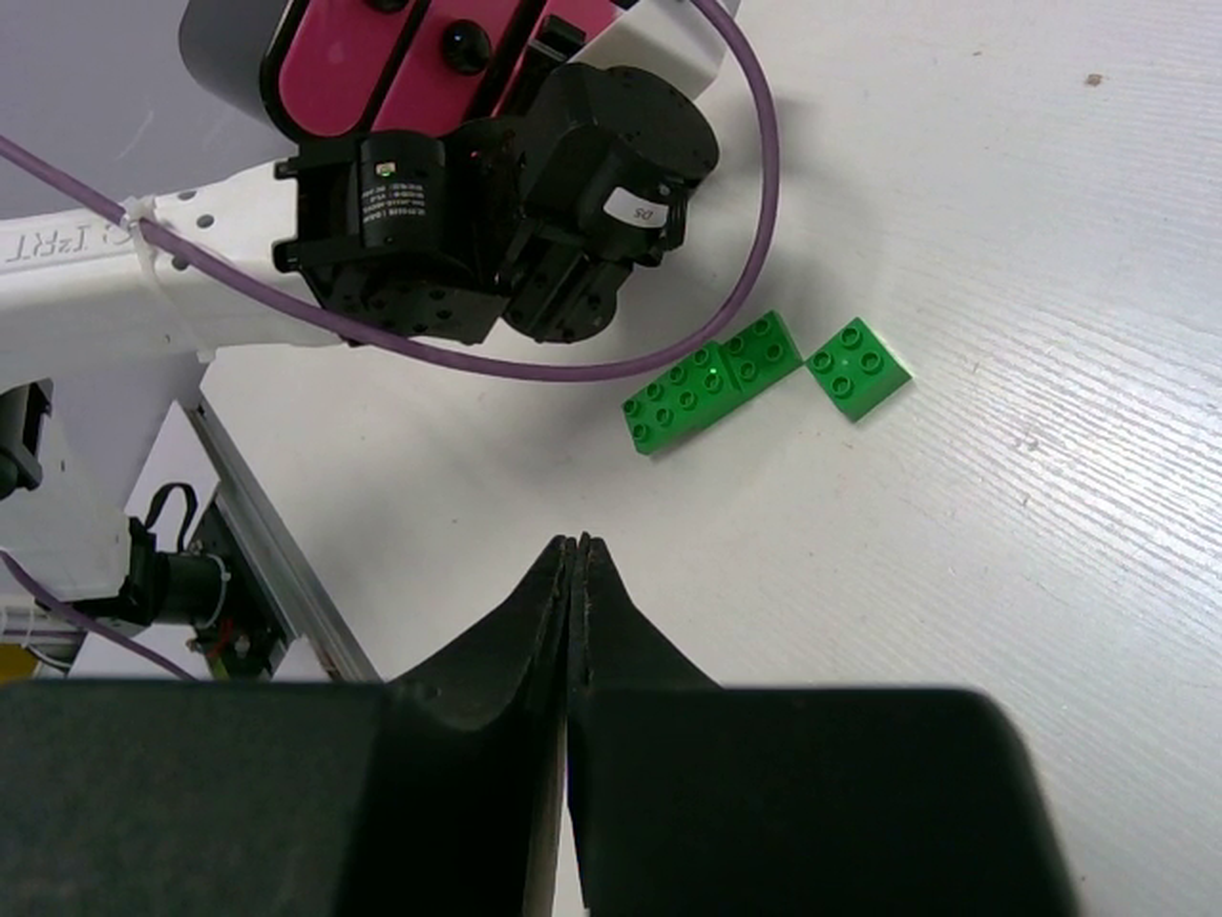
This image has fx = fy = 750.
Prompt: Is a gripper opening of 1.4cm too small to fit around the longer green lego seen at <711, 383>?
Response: yes

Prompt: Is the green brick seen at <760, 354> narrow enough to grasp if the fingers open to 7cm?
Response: yes

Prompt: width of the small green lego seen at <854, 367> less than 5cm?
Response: yes

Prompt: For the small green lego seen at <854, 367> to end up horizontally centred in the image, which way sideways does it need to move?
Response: left

